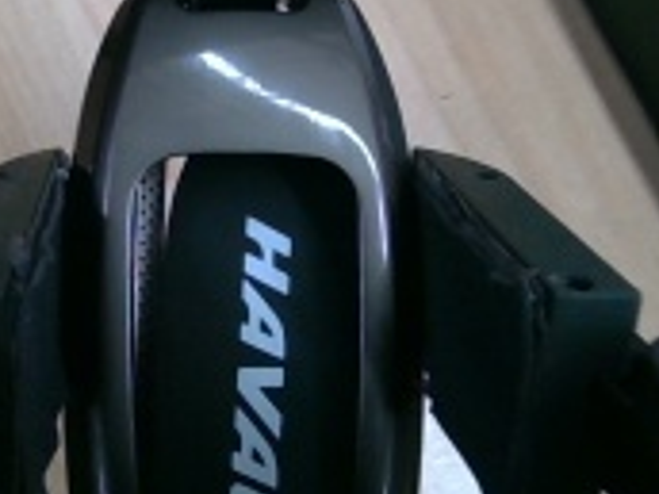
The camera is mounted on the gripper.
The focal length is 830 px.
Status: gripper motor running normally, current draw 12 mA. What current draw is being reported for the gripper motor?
The reported current draw is 12 mA.
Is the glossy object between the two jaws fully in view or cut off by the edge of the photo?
It is cut off by the edge of the photo.
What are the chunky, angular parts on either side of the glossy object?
They look like the jaws of a gripper.
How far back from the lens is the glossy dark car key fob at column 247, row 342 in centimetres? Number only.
9.1
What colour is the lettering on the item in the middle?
The lettering is white or pale silver.
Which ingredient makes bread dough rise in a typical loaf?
Yeast
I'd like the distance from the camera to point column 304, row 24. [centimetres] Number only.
9.7
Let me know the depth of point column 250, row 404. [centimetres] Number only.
9.1
